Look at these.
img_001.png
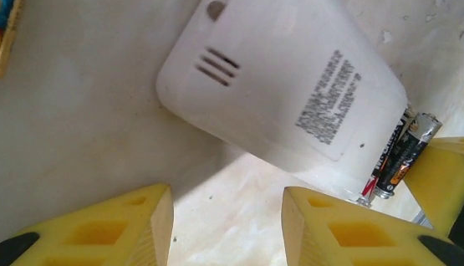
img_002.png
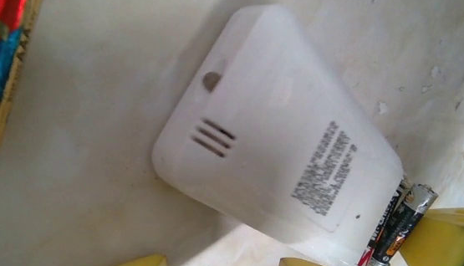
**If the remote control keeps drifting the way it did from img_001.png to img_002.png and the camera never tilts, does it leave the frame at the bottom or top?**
bottom

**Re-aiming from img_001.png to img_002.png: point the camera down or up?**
up

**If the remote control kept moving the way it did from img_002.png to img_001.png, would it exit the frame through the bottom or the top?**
the top

